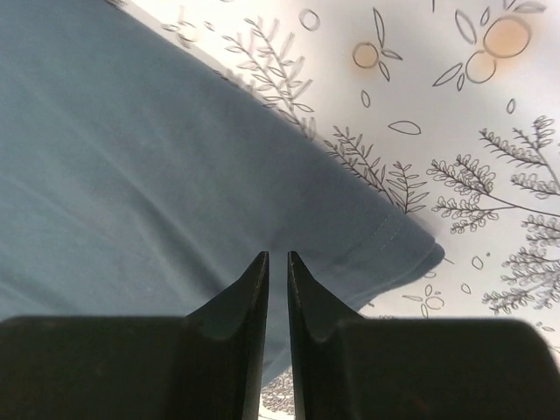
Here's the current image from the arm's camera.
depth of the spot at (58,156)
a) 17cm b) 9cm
a
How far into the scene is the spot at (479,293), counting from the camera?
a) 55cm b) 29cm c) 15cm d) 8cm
c
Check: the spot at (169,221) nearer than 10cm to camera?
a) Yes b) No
b
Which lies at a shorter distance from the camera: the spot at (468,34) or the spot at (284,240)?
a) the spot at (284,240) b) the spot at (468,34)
b
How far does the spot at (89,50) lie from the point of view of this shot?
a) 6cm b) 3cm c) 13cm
c
